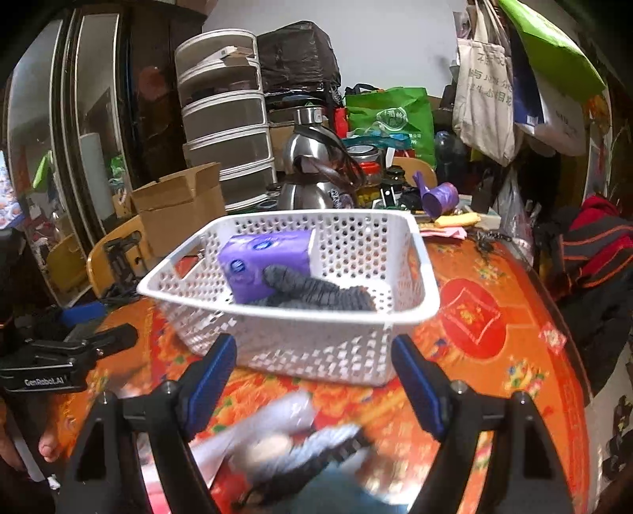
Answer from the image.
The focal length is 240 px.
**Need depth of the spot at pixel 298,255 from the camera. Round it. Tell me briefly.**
I'd say 29 centimetres.

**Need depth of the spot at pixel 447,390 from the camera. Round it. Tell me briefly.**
I'd say 7 centimetres.

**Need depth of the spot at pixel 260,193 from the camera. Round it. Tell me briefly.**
I'd say 65 centimetres.

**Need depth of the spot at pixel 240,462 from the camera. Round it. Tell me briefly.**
I'd say 13 centimetres.

